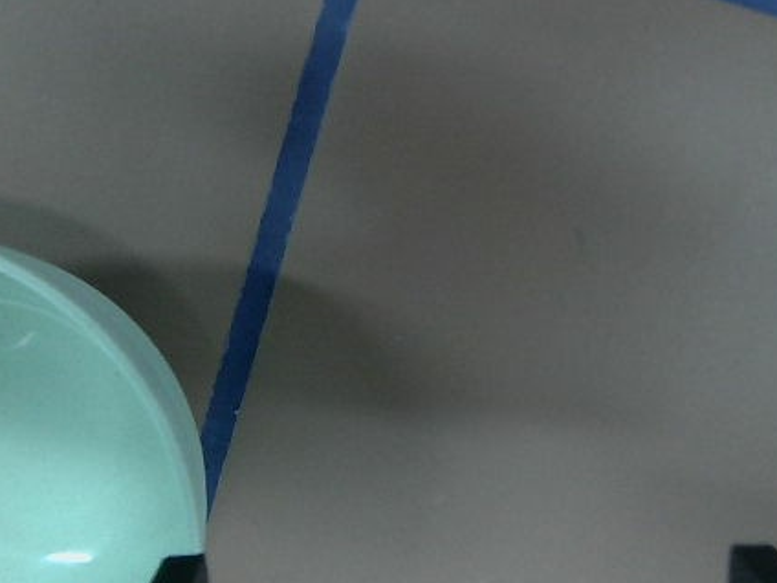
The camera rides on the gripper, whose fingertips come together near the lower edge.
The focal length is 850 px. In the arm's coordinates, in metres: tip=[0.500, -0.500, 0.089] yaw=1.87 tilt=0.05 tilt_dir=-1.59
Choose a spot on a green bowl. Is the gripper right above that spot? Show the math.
Green bowl: pixel (8, 472)
Where the gripper would land: (455, 420)
Offset right in the picture ≈ -0.136 m
Offset up in the picture ≈ -0.013 m
Picture right, in the arm's axes = (cos(yaw), sin(yaw)) = (cos(1.87), sin(1.87)) = (-0.295, 0.956)
Picture up, in the arm's axes = (-sin(yaw), cos(yaw)) = (-0.956, -0.295)
Move = offset right × picture right + offset up × picture up = -0.136 × (-0.295, 0.956) + (-0.013) × (-0.956, -0.295) = (0.053, -0.126) m
Goal = tip + move = (0.500, -0.500) + (0.053, -0.126) = (0.553, -0.626) m
Length of the move = √(0.053² + (-0.126)²) = 0.137 m
Lined up (within 0.02 m)? 0.137 ≥ 0.02, so no
